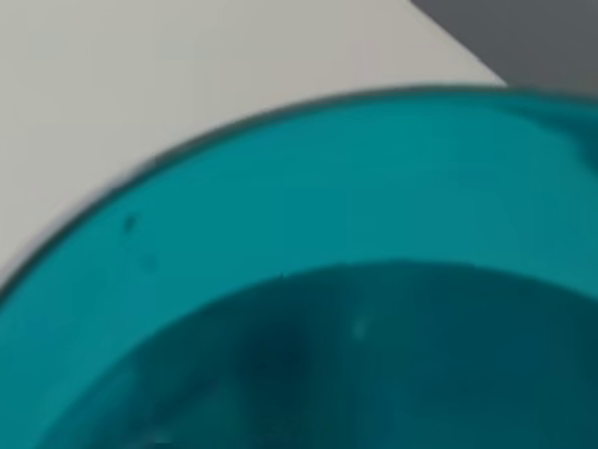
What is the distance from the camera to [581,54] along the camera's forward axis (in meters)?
0.578

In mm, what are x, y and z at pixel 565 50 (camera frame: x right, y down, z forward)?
(130, -85, 584)

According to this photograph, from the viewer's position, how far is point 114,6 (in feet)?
1.400

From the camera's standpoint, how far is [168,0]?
1.429ft

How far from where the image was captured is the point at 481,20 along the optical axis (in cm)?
61.8

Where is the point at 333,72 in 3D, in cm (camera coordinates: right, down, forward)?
(1.2, -5.4, 42.8)

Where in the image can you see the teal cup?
(431, 376)

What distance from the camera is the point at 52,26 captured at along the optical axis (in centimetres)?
41.4

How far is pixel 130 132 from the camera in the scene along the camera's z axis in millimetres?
388

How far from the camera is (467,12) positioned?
62.3 centimetres

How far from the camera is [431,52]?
447mm
